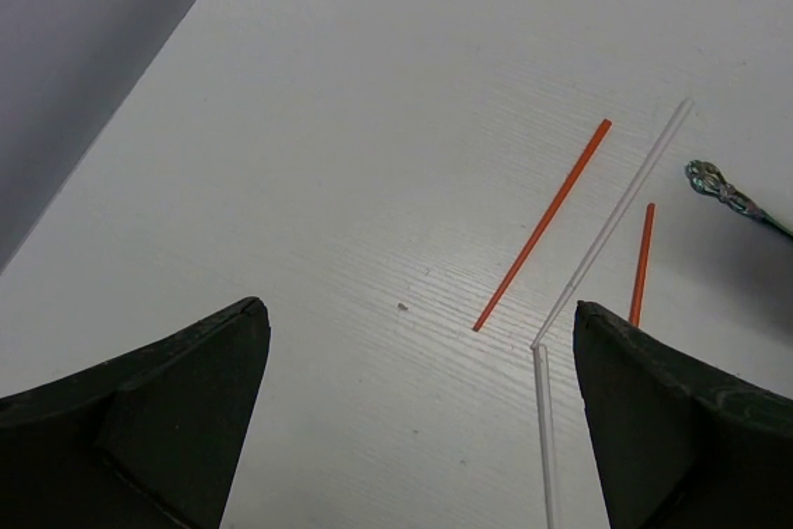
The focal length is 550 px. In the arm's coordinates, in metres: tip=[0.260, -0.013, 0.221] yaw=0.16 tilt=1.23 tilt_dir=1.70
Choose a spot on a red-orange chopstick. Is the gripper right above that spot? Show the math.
Red-orange chopstick: pixel (607, 124)
Where the gripper would land: (400, 388)
Gap right in the picture: about 0.148 m
Gap up in the picture: about 0.195 m
Picture right, in the arm's axes = (cos(yaw), sin(yaw)) = (cos(0.16), sin(0.16)) = (0.987, 0.159)
Picture up, in the arm's axes = (-sin(yaw), cos(yaw)) = (-0.159, 0.987)
Move = gap right * picture right + gap up * picture up = 0.148 * (0.987, 0.159) + 0.195 * (-0.159, 0.987) = (0.115, 0.216) m
Target = tip + move = (0.260, -0.013) + (0.115, 0.216) = (0.375, 0.203) m
Distance to move = sqrt(0.115^2 + 0.216^2) = 0.245 m
Lined up (within 0.02 m)? 0.245 >= 0.02, so no
